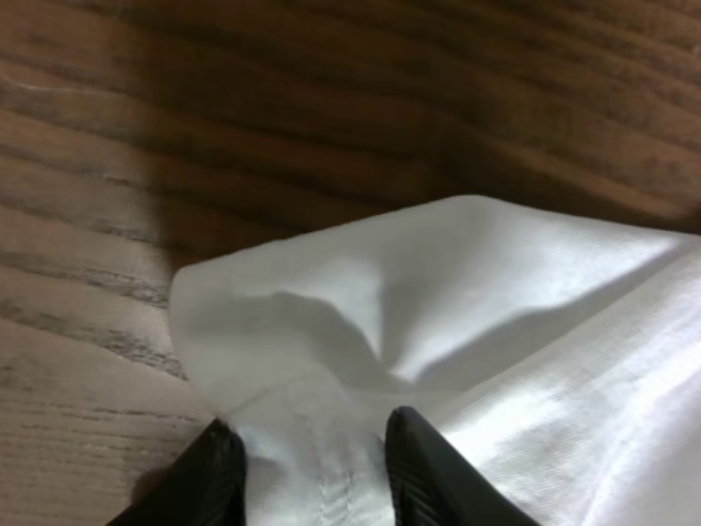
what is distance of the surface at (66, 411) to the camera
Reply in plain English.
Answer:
The camera is 11.0 cm from the surface at (66, 411).
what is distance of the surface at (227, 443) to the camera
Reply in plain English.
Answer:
The camera is 7.4 cm from the surface at (227, 443).
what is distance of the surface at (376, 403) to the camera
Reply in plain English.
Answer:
The camera is 10.7 cm from the surface at (376, 403).
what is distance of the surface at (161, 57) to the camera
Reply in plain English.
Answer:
The camera is 8.6 cm from the surface at (161, 57).
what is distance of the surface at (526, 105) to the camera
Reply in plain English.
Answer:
The camera is 10.0 cm from the surface at (526, 105).
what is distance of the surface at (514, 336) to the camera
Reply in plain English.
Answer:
The camera is 11.0 cm from the surface at (514, 336).
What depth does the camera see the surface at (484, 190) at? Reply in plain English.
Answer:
It's 10.5 cm away.
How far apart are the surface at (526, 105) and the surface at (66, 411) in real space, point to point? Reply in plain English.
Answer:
My estimate is 12.6 cm.
